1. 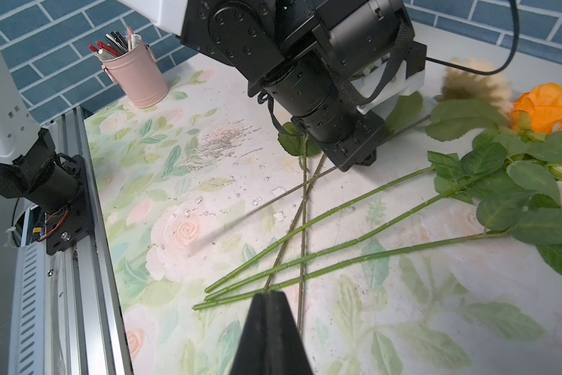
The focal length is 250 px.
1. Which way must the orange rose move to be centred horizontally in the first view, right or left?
Left
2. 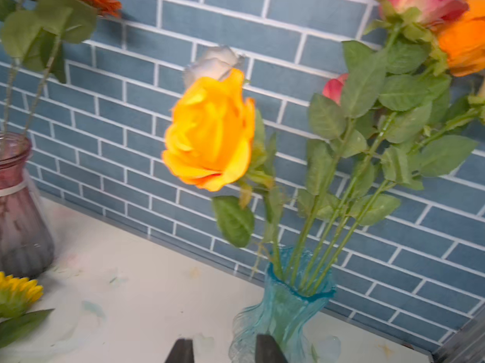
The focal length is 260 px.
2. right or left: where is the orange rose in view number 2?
Right
